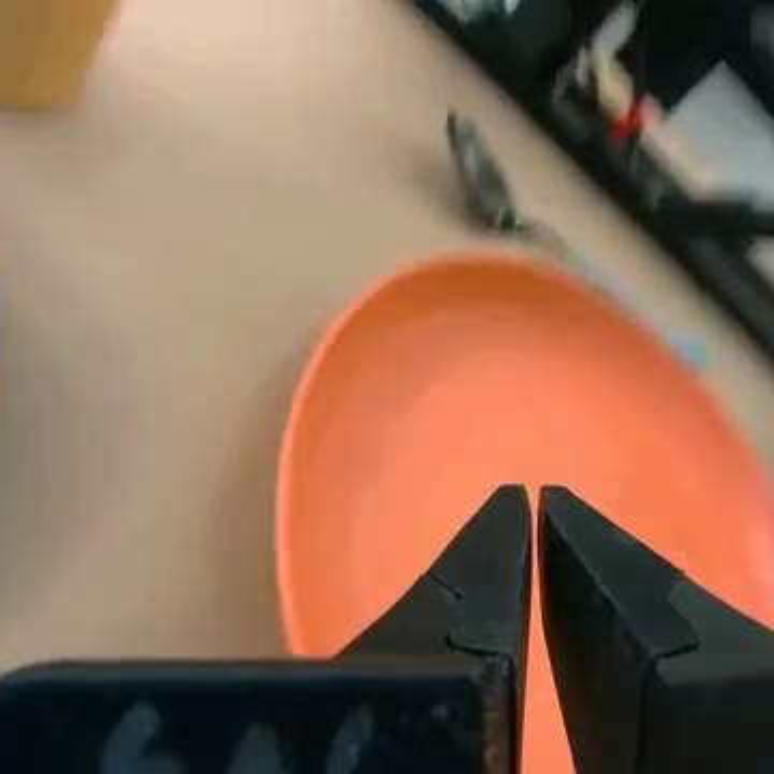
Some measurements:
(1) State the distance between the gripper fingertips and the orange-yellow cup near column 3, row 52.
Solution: 21.0 cm.
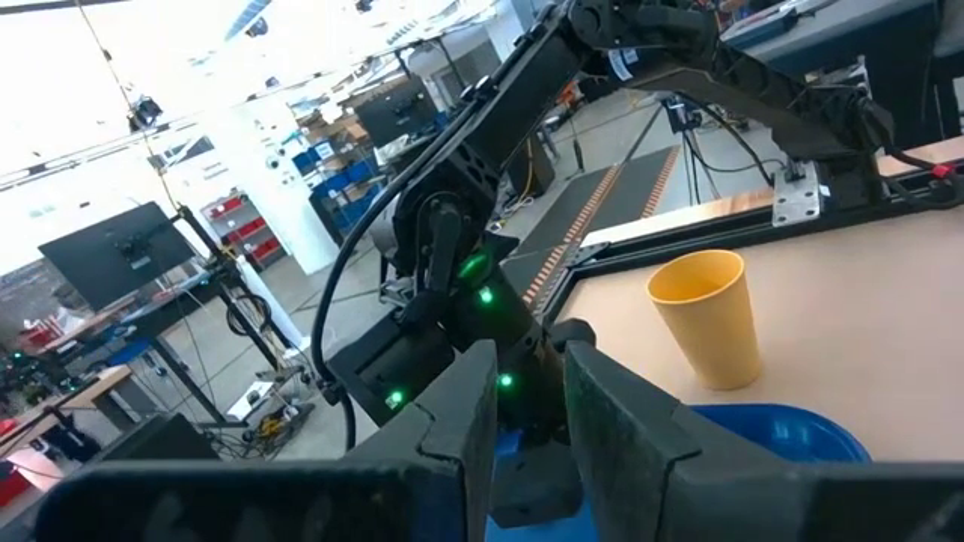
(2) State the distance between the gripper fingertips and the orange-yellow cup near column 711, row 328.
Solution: 34.7 cm.
